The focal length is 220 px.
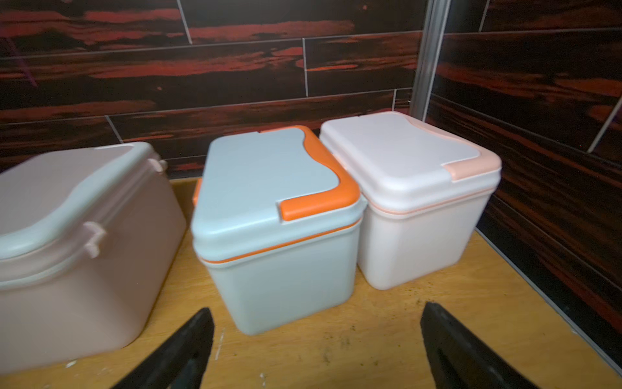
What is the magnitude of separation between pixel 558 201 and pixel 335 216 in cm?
32.3

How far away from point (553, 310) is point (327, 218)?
11.66 inches

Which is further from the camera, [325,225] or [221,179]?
[221,179]

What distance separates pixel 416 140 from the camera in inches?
10.18

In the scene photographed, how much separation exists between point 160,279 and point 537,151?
55.9cm

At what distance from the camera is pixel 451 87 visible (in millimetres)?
466

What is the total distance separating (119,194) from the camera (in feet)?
0.806

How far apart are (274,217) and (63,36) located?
58.8 cm

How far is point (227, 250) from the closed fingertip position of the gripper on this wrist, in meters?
0.105

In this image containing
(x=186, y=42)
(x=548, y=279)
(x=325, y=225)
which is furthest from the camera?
(x=186, y=42)

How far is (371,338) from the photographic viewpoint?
9.45 inches

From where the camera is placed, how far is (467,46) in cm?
41.5

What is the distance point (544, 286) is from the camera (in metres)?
0.316

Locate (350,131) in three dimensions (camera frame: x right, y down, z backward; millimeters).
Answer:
(49, -78, -298)

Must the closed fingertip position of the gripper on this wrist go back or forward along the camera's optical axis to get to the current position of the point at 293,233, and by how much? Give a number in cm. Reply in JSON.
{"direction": "forward", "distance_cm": 9.0}

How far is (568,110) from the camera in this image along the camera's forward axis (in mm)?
270

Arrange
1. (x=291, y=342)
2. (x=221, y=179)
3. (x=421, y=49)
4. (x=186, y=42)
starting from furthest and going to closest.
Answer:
(x=421, y=49), (x=186, y=42), (x=291, y=342), (x=221, y=179)

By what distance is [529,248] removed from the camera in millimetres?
334

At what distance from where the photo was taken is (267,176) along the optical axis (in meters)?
0.215

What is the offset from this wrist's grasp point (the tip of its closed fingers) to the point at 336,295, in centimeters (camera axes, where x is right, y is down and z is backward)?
(2.5, 6.3, -16.3)

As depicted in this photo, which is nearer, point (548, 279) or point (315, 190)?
point (315, 190)

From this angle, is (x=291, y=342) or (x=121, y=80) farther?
(x=121, y=80)

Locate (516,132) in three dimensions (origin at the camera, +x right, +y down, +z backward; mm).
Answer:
(314, -88, -338)

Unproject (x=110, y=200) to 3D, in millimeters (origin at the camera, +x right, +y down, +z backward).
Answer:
(-219, 8, -232)

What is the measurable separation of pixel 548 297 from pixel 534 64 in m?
0.308

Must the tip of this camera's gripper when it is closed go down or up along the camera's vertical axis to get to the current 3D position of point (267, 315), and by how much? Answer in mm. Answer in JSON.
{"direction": "down", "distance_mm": 73}

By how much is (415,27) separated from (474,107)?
218 millimetres
